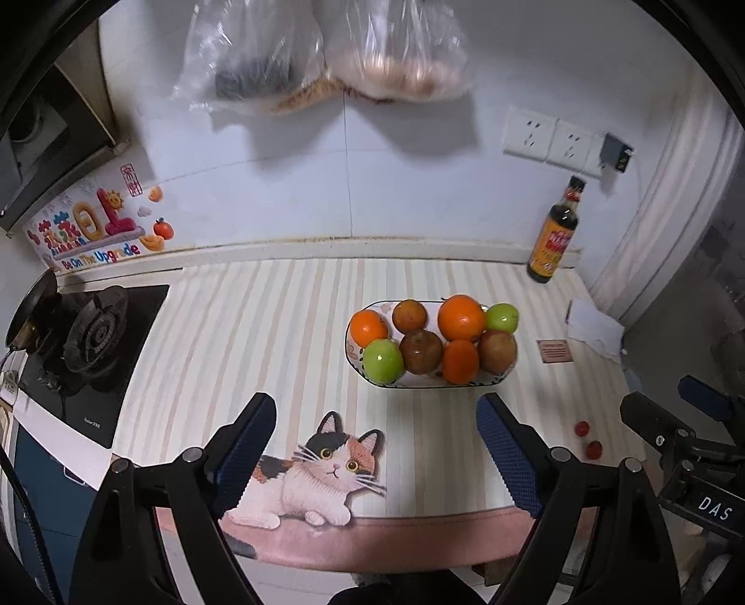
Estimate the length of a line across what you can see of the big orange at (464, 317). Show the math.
Physical size: about 7.1 cm
Edge pixels: (437, 316), (485, 318)
Size in the image = sqrt((485 - 437)^2 + (318 - 316)^2) = 48 px
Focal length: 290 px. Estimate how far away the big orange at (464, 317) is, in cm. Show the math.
Depth = focal length * physical size / size in the image = 290 * 7.1 / 48 = 42.9 cm
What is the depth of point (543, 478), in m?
0.061
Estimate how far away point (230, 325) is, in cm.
47.5
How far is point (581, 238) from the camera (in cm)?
51.8
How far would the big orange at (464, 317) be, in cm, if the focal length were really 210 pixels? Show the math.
Depth = focal length * physical size / size in the image = 210 * 7.1 / 48 = 31.1 cm
